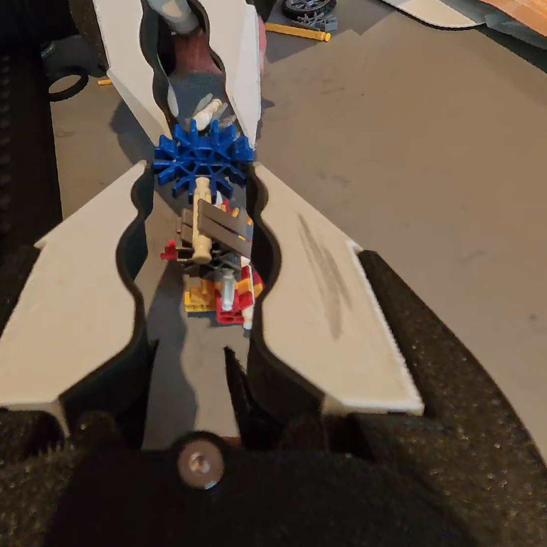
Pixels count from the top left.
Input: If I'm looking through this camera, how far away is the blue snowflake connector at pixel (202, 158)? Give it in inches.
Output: It's roughly 5.4 inches from the lens.
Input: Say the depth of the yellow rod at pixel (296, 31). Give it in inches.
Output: The camera is 12.0 inches from the yellow rod at pixel (296, 31).
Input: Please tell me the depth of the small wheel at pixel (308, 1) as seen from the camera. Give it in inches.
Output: I'd say 12.8 inches.
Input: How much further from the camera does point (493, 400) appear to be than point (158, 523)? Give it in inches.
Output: by 1.0 inches
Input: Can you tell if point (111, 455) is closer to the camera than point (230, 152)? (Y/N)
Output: Y
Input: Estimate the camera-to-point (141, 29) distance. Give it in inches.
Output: Depth: 6.6 inches.
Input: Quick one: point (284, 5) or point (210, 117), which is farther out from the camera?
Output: The farther one is point (284, 5).
